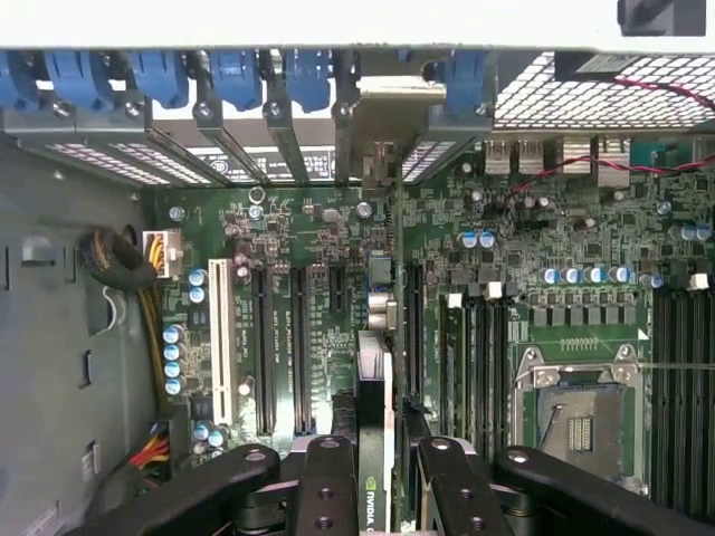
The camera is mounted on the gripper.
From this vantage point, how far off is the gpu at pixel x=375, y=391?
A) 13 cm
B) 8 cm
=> A
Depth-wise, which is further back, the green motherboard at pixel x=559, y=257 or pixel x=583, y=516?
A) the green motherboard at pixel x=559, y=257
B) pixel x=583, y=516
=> A
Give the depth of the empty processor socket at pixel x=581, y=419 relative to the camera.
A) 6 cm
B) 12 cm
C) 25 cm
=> C
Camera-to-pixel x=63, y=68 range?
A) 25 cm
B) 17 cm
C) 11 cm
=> C
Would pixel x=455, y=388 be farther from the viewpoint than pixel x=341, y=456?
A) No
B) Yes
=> B
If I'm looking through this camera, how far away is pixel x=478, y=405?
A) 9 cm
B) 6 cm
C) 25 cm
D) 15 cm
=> C
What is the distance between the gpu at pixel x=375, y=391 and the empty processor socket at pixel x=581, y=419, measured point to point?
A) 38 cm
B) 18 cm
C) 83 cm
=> B
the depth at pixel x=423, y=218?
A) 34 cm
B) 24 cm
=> B
